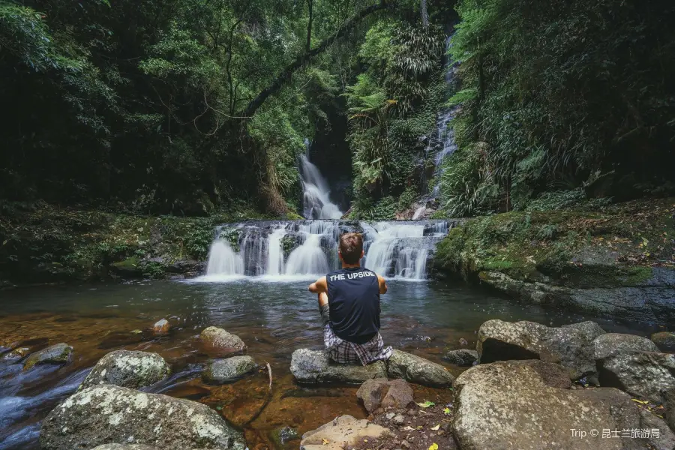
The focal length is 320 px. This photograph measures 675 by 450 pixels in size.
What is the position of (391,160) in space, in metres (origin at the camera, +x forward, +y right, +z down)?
(18.12, 3.08, -3.68)

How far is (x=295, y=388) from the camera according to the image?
112 inches

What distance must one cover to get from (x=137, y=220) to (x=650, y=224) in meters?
12.5

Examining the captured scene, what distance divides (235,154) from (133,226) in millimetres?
5867

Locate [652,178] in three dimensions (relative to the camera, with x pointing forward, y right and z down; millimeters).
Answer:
(6301, 6205, -910)

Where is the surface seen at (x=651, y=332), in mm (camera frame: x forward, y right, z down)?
(4203, 4129, 1416)

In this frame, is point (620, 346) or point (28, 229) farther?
point (28, 229)

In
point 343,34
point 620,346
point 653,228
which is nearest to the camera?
point 620,346

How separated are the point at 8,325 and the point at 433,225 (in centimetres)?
927

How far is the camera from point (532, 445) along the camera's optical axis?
1.78 metres

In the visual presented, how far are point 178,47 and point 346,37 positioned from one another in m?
6.08

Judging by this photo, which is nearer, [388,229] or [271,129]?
[388,229]

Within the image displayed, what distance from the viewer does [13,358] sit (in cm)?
357

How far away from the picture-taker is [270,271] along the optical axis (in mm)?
10266

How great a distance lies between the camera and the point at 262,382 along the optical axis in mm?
2986

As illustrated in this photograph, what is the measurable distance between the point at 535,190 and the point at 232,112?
10959 millimetres

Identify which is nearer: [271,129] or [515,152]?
[515,152]

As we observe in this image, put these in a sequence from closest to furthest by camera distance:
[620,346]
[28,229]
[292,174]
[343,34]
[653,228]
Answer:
1. [620,346]
2. [653,228]
3. [28,229]
4. [343,34]
5. [292,174]

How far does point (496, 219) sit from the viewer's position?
7559 millimetres

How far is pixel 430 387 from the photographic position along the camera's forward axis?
9.09ft

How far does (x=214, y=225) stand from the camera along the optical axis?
11.1m

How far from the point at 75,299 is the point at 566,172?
11.9 m

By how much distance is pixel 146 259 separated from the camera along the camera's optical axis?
9.34 m
